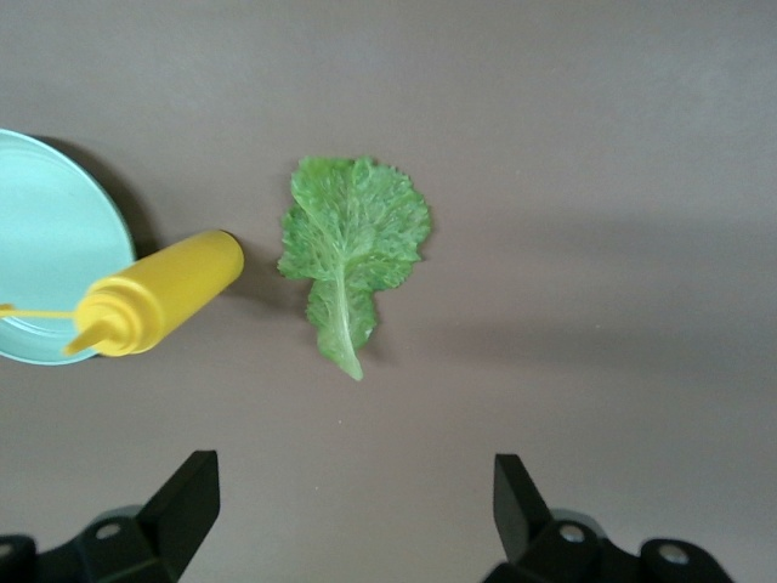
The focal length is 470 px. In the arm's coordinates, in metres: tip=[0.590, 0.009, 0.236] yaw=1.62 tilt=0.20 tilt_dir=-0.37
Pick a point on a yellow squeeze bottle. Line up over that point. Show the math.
Yellow squeeze bottle: at (159, 292)
Going straight down, the gripper lands at: (398, 281)
Error right in the image ≈ -0.133 m
Error up in the image ≈ 0.029 m (measured parallel to the ground, though from here the point appears below the landing spot)
Image right, in the arm's axes = (cos(yaw), sin(yaw)) = (cos(1.62), sin(1.62)) = (-0.049, 0.999)
Image up, in the arm's axes = (-sin(yaw), cos(yaw)) = (-0.999, -0.049)
Move = error right * image right + error up * image up = -0.133 * (-0.049, 0.999) + 0.029 * (-0.999, -0.049) = (-0.022, -0.134) m
New position = tip + move = (0.590, 0.009) + (-0.022, -0.134) = (0.568, -0.125) m
Length of the move = sqrt((-0.022)^2 + (-0.134)^2) = 0.136 m
Already lined up (within 0.02 m)? 0.136 >= 0.02, so no
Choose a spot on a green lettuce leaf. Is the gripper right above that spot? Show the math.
Green lettuce leaf: at (352, 250)
Going straight down, the gripper lands at: (398, 281)
Error right in the image ≈ -0.035 m
Error up in the image ≈ 0.031 m
Image right, in the arm's axes = (cos(yaw), sin(yaw)) = (cos(1.62), sin(1.62)) = (-0.049, 0.999)
Image up, in the arm's axes = (-sin(yaw), cos(yaw)) = (-0.999, -0.049)
Move = error right * image right + error up * image up = -0.035 * (-0.049, 0.999) + 0.031 * (-0.999, -0.049) = (-0.029, -0.036) m
New position = tip + move = (0.590, 0.009) + (-0.029, -0.036) = (0.561, -0.027) m
Length of the move = sqrt((-0.029)^2 + (-0.036)^2) = 0.046 m
Lined up (within 0.02 m)? 0.046 >= 0.02, so no
